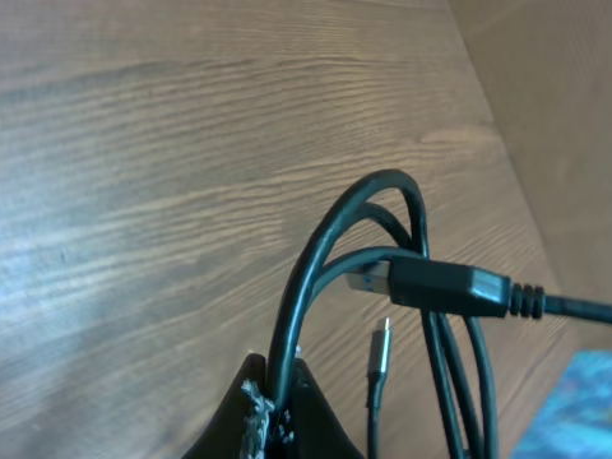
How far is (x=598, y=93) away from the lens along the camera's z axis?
63.9 centimetres

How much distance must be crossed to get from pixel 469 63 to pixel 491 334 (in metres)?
0.471

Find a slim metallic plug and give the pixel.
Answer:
[380,347]

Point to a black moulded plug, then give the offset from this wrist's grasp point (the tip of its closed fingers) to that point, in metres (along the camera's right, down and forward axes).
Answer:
[449, 287], offset (0.049, -0.016, 0.032)

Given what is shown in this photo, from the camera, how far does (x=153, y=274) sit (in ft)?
1.013

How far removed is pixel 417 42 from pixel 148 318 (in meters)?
0.574

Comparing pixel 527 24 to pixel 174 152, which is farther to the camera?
pixel 527 24

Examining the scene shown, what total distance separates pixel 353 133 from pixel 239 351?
0.950ft

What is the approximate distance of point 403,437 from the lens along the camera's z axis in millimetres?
430

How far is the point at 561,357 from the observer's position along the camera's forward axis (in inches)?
27.59

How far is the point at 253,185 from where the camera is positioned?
0.387 m

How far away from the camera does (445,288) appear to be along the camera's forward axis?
5.01 inches

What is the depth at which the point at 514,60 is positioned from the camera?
708 mm

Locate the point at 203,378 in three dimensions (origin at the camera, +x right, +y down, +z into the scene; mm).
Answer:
(-79, 114, 315)

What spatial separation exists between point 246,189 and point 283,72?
153 millimetres

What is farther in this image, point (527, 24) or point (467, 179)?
point (527, 24)

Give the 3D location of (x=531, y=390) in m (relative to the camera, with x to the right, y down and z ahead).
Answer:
(0.326, 0.234, 0.615)

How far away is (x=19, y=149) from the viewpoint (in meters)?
0.270

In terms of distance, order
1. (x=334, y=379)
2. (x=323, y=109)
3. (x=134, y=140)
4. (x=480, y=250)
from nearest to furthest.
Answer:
1. (x=134, y=140)
2. (x=334, y=379)
3. (x=323, y=109)
4. (x=480, y=250)
